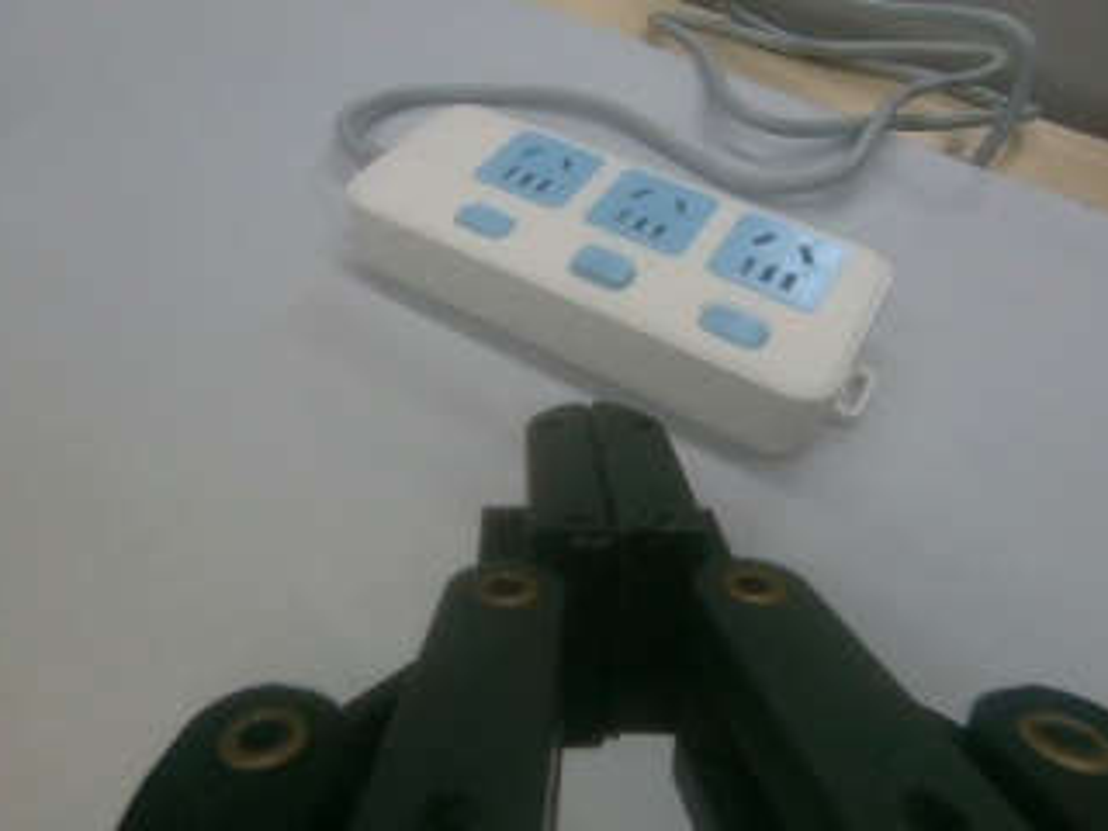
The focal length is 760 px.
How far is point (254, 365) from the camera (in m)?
0.237
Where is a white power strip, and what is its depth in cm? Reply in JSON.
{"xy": [697, 299], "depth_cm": 21.7}
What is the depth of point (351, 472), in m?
0.214
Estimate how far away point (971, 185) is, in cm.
30.2
